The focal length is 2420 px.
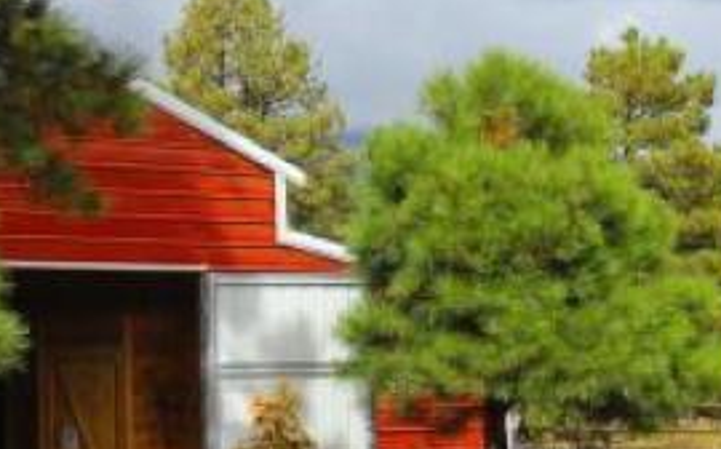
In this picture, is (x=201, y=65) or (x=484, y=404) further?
(x=201, y=65)

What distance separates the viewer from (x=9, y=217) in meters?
19.3

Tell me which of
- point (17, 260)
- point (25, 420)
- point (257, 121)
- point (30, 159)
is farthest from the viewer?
point (257, 121)

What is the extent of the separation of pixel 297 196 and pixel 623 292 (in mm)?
21868

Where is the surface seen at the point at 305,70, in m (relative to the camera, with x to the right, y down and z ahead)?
(-0.99, -2.78, 43.91)

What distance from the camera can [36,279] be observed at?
2275cm

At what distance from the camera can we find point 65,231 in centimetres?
1972

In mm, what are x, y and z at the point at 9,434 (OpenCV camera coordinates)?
(-3595, 2147, 24552)

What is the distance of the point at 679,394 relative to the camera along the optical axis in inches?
791

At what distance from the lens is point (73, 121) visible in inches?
600

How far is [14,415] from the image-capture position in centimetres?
2456

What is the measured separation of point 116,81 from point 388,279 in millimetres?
5931

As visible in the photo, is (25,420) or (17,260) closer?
(17,260)

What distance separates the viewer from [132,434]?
22.3 m

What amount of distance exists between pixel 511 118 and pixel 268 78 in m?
23.0

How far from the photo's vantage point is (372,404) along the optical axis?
21.3 meters

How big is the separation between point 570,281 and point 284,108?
24.1 m

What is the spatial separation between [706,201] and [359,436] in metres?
21.0

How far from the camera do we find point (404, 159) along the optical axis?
20.6m

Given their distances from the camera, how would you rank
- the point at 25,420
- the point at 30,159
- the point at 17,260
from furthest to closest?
the point at 25,420, the point at 17,260, the point at 30,159

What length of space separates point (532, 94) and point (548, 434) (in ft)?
24.1

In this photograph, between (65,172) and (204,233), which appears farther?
(204,233)

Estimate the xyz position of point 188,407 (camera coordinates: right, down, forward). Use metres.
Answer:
(-1.60, 1.70, 22.43)
